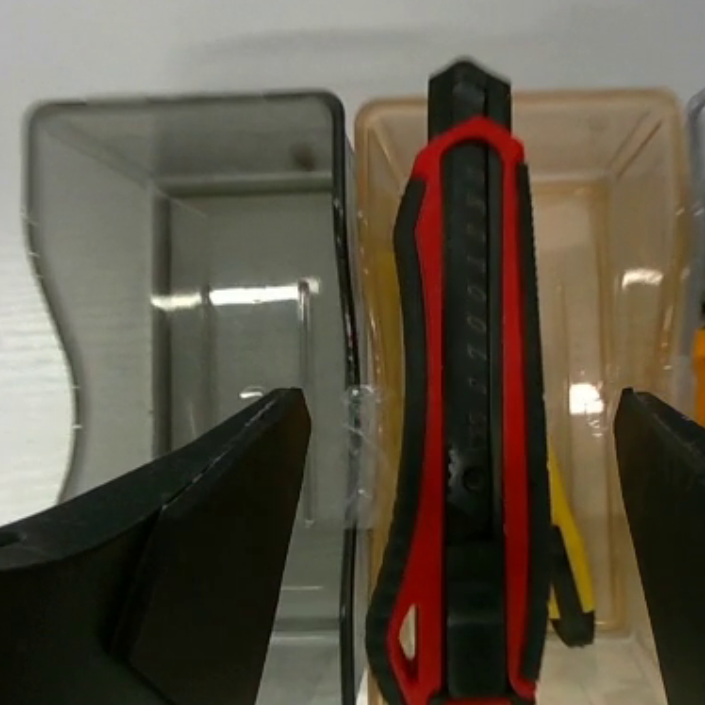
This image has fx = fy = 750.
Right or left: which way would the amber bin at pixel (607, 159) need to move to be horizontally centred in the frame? Left.
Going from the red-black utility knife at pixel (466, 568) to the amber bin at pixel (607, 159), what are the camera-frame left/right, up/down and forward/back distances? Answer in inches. 1.7 inches right / 3.9 inches up / 2.6 inches forward.
